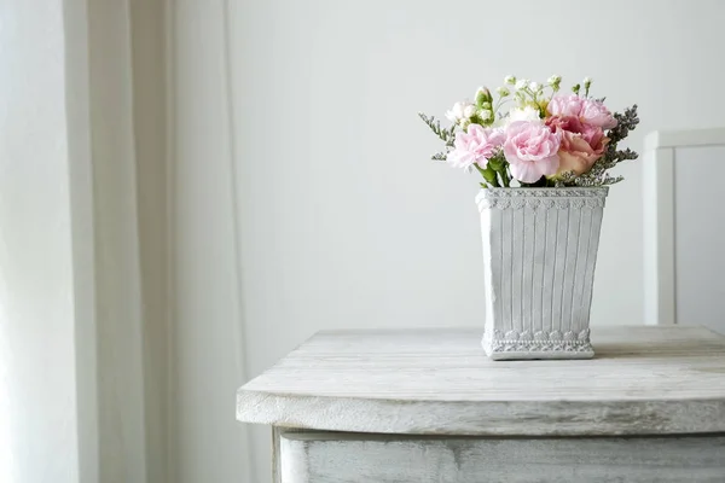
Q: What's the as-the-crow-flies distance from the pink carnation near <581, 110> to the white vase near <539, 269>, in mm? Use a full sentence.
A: The straight-line distance between the pink carnation near <581, 110> and the white vase near <539, 269> is 151 millimeters.
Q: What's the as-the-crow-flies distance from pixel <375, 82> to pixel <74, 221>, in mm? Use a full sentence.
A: The straight-line distance between pixel <375, 82> and pixel <74, 221> is 504 millimeters.
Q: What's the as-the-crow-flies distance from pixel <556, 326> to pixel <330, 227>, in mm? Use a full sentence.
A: The straight-line distance between pixel <556, 326> and pixel <330, 227> is 561 millimeters.
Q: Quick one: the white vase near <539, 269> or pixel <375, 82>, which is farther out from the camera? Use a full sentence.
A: Checking pixel <375, 82> against the white vase near <539, 269>, the farther from the camera turns out to be pixel <375, 82>.
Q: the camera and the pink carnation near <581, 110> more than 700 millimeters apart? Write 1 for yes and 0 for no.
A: 1
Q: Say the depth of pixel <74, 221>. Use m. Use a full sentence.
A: Measured from the camera, pixel <74, 221> is 1.31 meters away.
